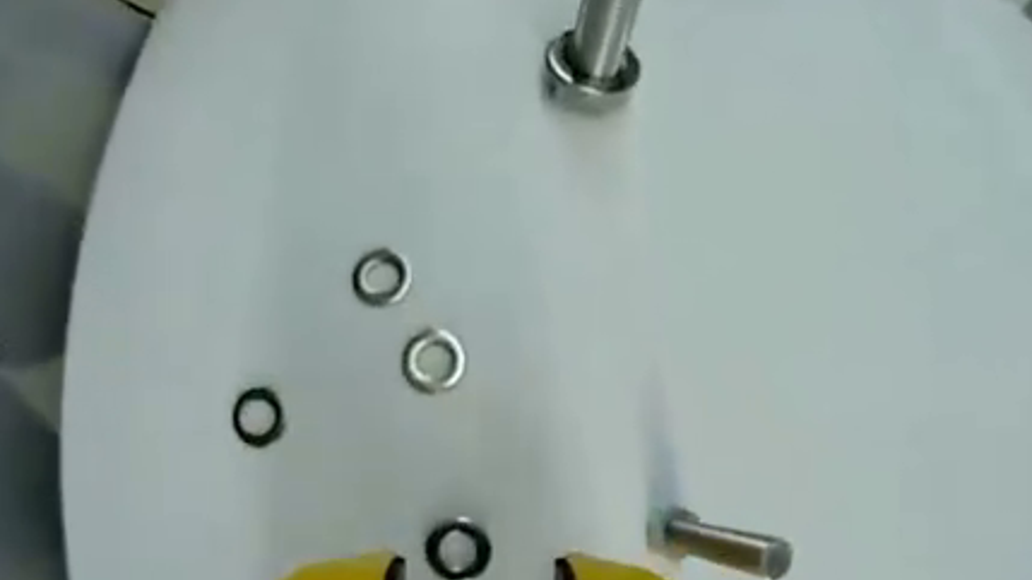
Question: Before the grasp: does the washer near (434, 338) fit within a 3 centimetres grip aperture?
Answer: Yes.

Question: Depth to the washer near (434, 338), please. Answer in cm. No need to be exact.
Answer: ~15 centimetres.

